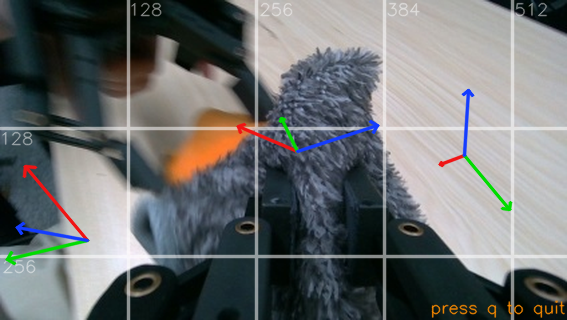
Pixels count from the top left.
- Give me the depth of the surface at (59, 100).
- Looks like 12.6 centimetres.
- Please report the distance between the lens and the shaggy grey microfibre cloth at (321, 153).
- Close to 8.7 centimetres.
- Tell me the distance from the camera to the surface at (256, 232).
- Approximately 6.8 centimetres.
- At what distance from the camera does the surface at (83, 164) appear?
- Approximately 24.4 centimetres.
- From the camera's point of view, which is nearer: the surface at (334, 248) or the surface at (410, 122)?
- The surface at (334, 248) is closest.
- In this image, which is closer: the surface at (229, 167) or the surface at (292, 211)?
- The surface at (292, 211) is closer.
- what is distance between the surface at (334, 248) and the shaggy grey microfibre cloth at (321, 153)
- Best guess: 2.7 centimetres.
